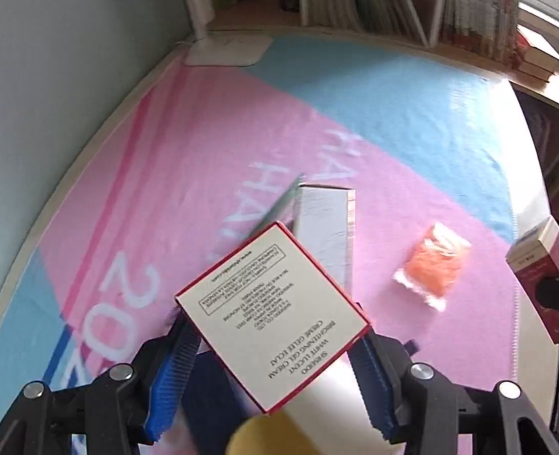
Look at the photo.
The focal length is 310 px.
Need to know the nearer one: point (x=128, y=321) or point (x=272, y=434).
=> point (x=272, y=434)
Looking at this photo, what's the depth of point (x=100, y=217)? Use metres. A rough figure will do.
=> around 0.35m
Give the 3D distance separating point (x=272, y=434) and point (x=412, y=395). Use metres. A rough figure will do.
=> around 0.18m
